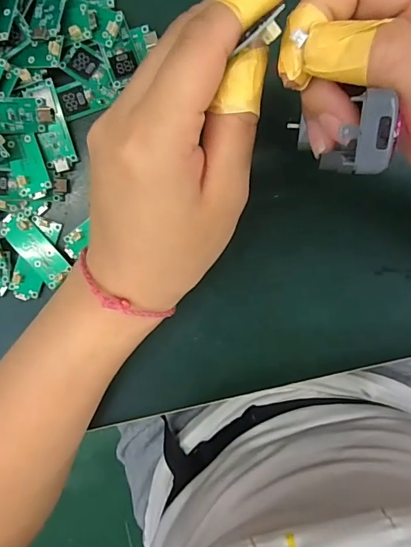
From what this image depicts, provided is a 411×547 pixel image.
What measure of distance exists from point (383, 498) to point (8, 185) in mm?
264

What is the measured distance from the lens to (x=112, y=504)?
492mm

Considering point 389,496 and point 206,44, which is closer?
point 206,44

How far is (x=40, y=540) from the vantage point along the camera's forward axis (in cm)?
44.8

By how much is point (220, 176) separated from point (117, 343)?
0.09m

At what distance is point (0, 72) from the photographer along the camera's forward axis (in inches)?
8.59

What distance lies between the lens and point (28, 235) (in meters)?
0.25

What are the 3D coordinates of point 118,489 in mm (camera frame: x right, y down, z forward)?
(-98, 239, 497)

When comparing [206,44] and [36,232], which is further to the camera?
[36,232]

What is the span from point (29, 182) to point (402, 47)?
196 millimetres

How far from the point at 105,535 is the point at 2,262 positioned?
1.207 feet

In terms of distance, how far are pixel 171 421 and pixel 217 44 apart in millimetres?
361

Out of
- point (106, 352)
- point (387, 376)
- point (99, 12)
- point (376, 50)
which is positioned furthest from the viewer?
point (387, 376)

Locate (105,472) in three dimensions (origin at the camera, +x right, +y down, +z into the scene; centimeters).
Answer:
(-11.3, 22.2, 49.8)

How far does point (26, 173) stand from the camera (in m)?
0.24

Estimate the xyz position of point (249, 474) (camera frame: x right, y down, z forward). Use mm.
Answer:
(28, 133, 302)

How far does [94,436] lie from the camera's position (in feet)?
1.64

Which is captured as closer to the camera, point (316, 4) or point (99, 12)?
point (316, 4)

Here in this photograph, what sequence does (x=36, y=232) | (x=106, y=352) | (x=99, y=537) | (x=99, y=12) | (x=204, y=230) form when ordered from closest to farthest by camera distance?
(x=204, y=230)
(x=106, y=352)
(x=99, y=12)
(x=36, y=232)
(x=99, y=537)

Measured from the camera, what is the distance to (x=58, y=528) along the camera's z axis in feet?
1.51

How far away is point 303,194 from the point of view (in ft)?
0.83

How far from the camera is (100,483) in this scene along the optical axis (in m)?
0.49

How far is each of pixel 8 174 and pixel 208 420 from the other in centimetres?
26.5
